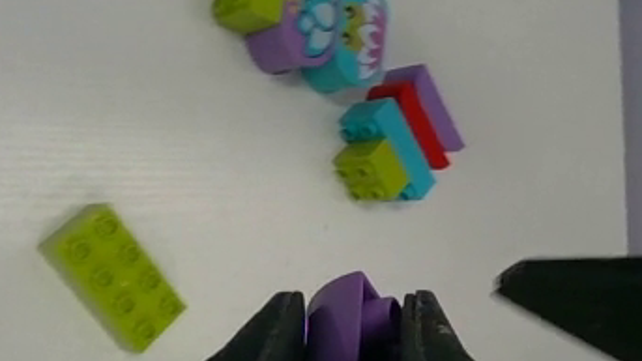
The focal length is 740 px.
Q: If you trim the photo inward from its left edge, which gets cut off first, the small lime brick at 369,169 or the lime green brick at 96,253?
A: the lime green brick
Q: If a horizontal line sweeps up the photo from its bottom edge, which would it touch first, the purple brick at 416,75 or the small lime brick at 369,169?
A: the small lime brick
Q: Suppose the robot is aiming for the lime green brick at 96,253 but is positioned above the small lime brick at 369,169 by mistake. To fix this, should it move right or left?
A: left
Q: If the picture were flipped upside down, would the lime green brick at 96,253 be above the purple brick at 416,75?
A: yes
